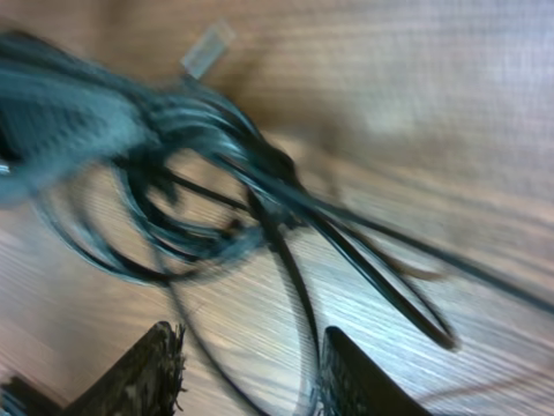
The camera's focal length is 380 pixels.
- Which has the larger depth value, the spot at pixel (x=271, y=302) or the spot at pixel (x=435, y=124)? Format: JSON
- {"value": "spot at pixel (x=271, y=302)"}
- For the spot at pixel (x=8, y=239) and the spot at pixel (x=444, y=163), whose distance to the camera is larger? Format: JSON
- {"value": "spot at pixel (x=8, y=239)"}
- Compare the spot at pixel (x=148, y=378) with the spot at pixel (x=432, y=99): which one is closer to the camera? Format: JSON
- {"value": "spot at pixel (x=148, y=378)"}
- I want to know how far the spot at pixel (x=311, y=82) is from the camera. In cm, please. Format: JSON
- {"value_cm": 21.3}
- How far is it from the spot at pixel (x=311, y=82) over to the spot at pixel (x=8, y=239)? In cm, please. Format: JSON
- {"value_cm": 36.9}
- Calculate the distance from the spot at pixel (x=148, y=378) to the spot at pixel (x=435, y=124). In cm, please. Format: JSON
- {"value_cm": 18.0}
